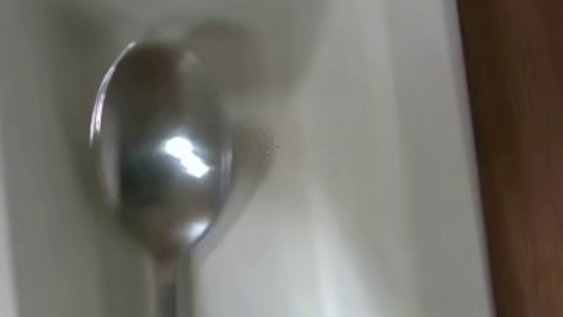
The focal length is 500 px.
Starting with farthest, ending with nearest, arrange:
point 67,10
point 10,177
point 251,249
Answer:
1. point 251,249
2. point 67,10
3. point 10,177

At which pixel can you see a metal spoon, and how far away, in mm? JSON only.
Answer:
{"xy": [163, 158], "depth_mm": 155}

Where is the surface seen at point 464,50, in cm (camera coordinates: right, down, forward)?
(6.7, -3.9, 19.5)

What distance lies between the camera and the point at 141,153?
15.3 cm

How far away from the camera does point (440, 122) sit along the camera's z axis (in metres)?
0.138

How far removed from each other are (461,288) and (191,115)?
92 mm

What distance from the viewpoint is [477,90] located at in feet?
0.635

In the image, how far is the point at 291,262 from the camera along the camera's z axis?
17.0 cm

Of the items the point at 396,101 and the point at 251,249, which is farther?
the point at 251,249

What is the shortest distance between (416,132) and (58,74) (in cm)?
10.3

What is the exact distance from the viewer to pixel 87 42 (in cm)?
15.5

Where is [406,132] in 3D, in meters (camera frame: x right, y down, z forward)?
(0.032, -0.006, 0.134)

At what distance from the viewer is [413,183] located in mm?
132

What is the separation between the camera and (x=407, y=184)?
0.431 ft

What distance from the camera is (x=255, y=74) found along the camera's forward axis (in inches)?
6.93

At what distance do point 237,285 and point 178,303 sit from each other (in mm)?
20

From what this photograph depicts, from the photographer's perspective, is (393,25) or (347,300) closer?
(393,25)

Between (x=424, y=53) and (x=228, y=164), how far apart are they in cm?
6.9
